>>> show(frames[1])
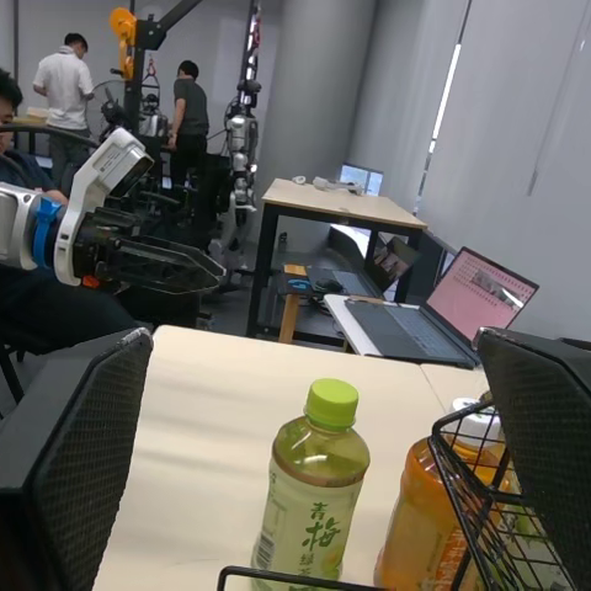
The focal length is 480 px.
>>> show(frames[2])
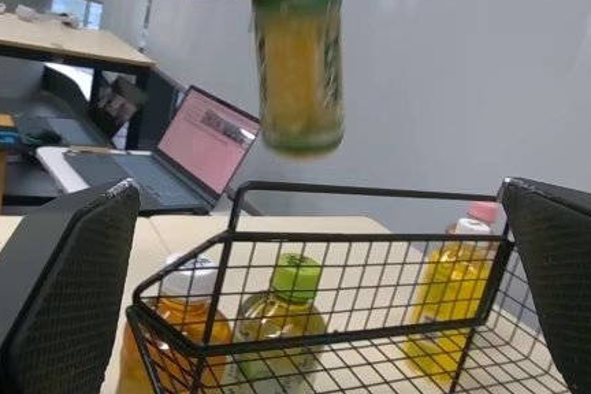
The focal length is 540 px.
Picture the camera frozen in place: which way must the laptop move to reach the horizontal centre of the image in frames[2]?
right
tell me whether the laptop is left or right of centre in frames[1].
right
